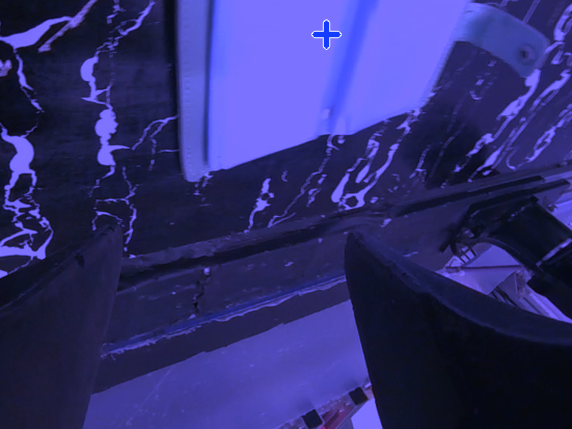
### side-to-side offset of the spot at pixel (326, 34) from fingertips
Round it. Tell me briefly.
Approximately 4 cm to the right.

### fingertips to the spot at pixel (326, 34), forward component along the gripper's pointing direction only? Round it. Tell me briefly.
9 cm ahead.

